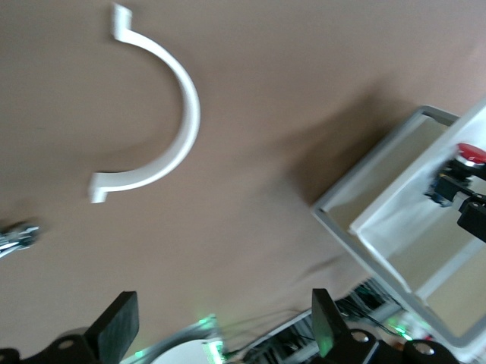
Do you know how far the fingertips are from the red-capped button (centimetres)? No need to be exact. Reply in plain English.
Measured from the fingertips, the red-capped button is 33 centimetres away.

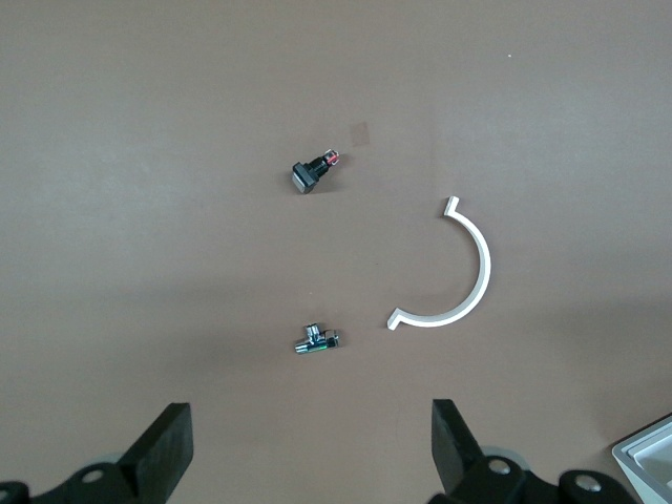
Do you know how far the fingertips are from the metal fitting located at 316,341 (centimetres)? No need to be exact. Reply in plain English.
Measured from the fingertips, the metal fitting located at 316,341 is 40 centimetres away.

